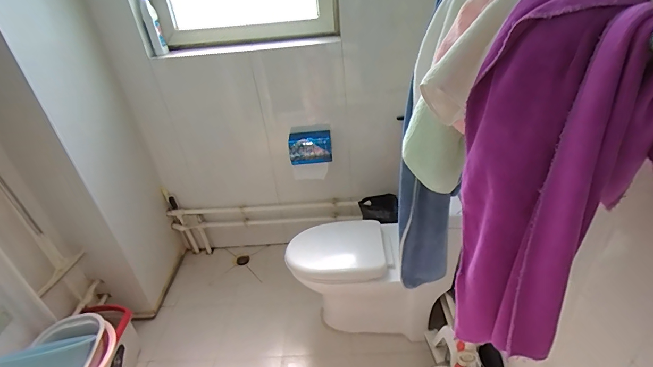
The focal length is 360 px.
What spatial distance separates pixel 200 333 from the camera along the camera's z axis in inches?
64.07

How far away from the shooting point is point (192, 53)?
1.578m

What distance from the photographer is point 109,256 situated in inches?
66.07

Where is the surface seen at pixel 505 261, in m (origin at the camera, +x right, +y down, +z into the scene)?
(0.218, 0.096, 0.433)

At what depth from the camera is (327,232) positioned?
1522 mm

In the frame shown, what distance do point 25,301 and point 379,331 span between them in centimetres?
132.6

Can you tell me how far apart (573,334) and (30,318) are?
1757 mm

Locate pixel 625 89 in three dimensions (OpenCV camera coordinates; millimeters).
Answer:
(240, -76, 286)

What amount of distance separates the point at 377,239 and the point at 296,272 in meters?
0.347

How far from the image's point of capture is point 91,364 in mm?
1156

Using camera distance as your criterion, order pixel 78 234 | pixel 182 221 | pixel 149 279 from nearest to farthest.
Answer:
pixel 78 234
pixel 182 221
pixel 149 279

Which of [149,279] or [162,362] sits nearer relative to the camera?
[162,362]

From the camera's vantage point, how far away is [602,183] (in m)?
0.331

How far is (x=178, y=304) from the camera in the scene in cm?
173.6

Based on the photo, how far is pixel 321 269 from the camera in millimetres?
1384

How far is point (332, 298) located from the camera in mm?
1447

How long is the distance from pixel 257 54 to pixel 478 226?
1.452 metres

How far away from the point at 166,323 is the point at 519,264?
5.561 feet

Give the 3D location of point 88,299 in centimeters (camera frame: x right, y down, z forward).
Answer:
(-101.6, 49.5, 151.4)

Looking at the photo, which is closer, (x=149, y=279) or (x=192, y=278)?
(x=192, y=278)

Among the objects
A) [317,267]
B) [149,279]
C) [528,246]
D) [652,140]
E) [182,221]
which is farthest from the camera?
[149,279]

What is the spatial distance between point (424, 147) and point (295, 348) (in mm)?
1239

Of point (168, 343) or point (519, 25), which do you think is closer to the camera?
point (519, 25)
